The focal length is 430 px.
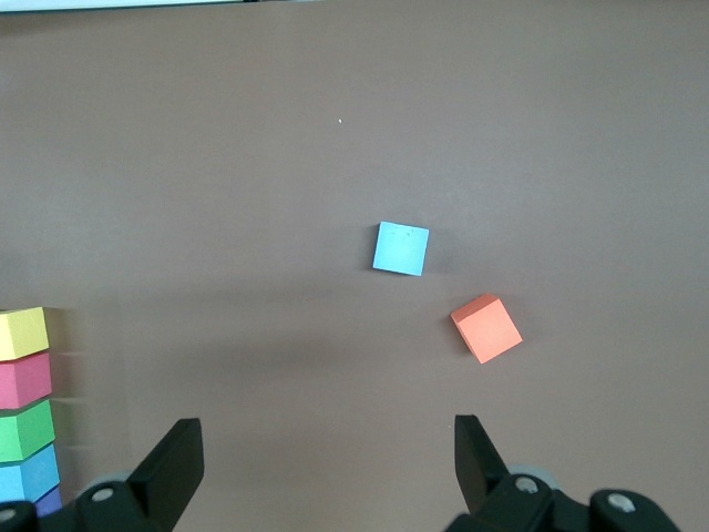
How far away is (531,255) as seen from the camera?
0.59 m

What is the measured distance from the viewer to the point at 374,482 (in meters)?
0.61

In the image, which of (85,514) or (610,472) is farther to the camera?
(610,472)

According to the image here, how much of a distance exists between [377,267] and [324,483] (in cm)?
33.1

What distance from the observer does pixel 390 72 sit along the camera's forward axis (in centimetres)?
57.4

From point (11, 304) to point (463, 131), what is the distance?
2.233 feet

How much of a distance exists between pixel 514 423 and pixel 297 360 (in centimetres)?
32.1

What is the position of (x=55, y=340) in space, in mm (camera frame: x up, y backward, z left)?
(-105, -609, 432)

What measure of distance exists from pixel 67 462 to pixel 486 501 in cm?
72.9

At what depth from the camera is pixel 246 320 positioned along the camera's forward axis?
60.1cm

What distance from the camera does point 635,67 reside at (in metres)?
0.57

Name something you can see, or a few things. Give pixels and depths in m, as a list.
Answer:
- single orange cube (487, 328): 0.538 m

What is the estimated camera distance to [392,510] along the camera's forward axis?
61.8 cm

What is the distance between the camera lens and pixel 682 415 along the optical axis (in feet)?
1.96

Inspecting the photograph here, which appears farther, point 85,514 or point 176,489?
point 176,489

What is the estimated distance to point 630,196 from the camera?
57.9 cm

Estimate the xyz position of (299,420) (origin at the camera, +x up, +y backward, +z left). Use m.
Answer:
(-0.218, -0.611, 0.082)

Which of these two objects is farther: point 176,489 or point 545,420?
point 545,420
